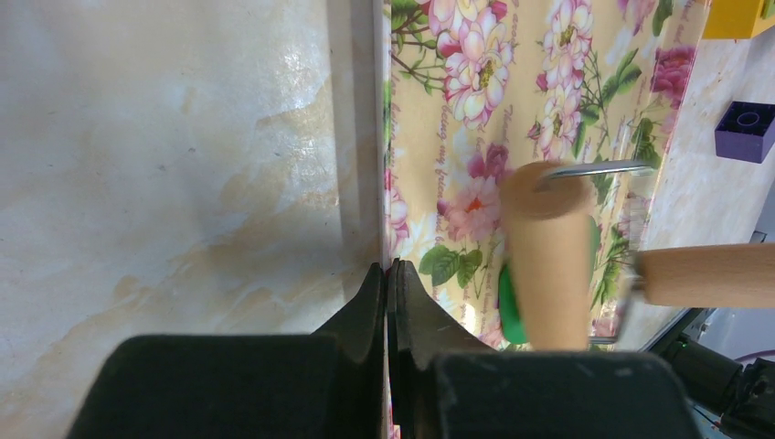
how far forward must the claw go to be level with the purple block at (x=747, y=127)
Use centimetres.
18
Is the gripper more to the left than the purple block at (x=747, y=127) is?
yep
How big is the gap between the gripper tips and the wooden roller at (x=545, y=206) (centimetres)?
6
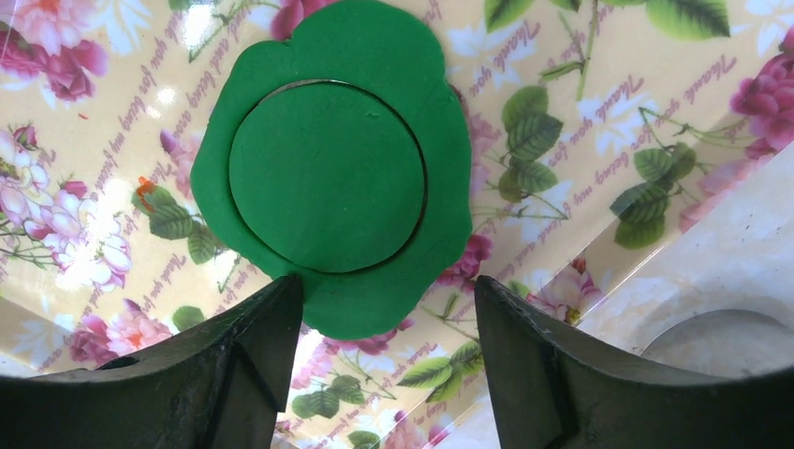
Is the gripper more to the left than the floral tray at (x=624, y=98) is?
yep
How big is the gap between the gripper tips and the neat round green disc at (x=326, y=172) (centimetres)?
5
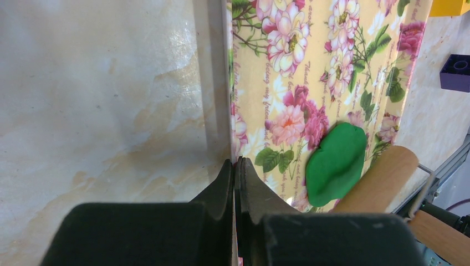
Is the gripper more to the left than the purple block at (x=454, y=74) is?
yep
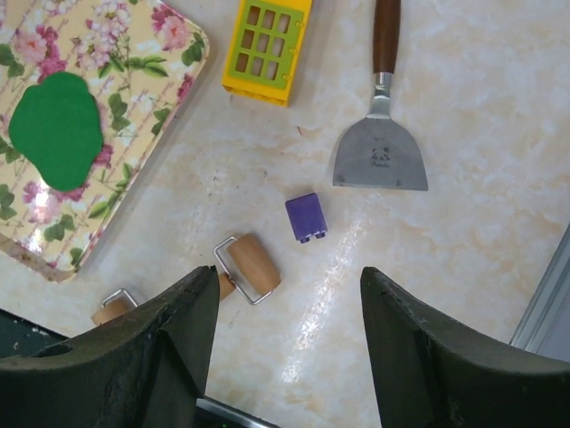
Is the gripper more to the left than the small wooden roller at (x=248, y=253) is?
nope
